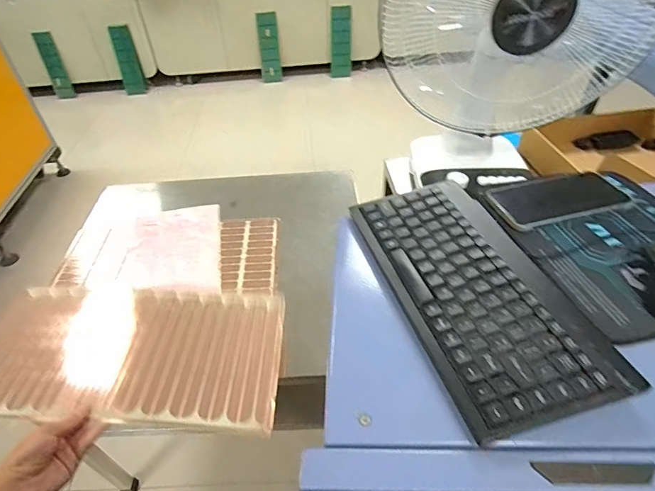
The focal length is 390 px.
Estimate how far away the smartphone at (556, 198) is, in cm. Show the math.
Edges: (497, 216), (620, 190)
True size across the view ≈ 16.2 cm
Size in pixels = √((620 - 497)² + (216 - 190)²) = 126 px
Depth = focal length · true size / size in pixels = 390 · 16.2 / 126 = 50.1 cm
